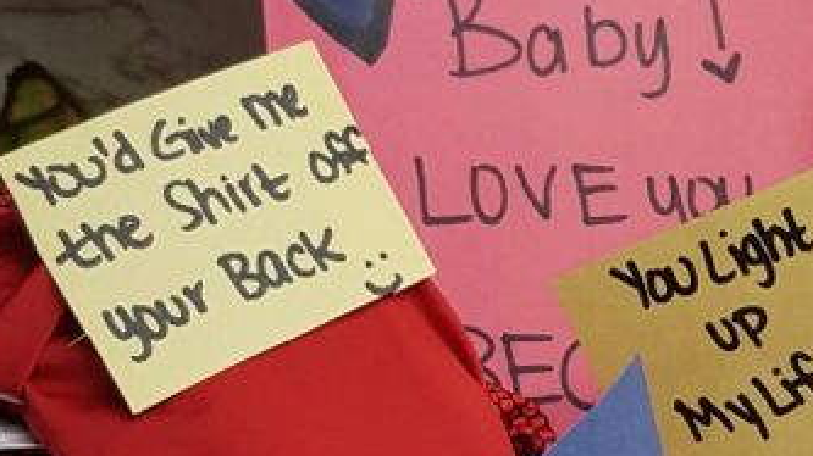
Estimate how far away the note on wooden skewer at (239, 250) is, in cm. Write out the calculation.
Opposite edges: (56, 291), (371, 147)
Physical size: about 9.2 cm
Size in the image = sqrt((371 - 56)^2 + (291 - 147)^2) = 346 px
Focal length: about 2460 px
Depth = focal length * physical size / size in the image = 2460 * 9.2 / 346 = 65.4 cm
